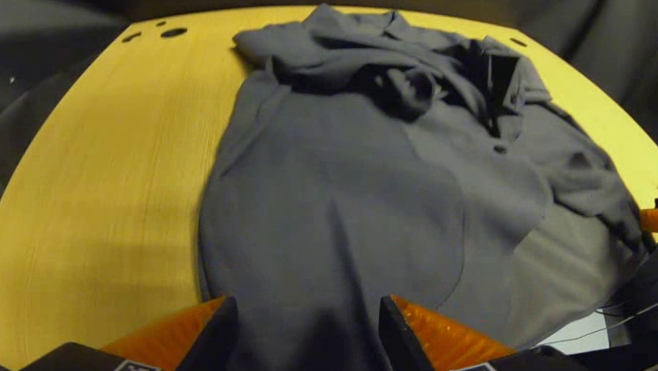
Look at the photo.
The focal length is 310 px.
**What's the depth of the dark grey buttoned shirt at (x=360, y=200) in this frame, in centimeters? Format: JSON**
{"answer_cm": 22.7}

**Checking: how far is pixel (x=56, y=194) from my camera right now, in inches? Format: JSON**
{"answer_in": 8.0}

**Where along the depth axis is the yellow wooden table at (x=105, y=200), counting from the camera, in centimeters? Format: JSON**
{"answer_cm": 21.0}

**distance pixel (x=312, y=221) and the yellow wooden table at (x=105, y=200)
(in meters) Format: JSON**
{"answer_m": 0.179}

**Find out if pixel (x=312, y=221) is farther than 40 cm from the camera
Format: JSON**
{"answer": false}

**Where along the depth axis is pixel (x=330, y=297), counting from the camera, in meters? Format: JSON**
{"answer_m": 0.177}

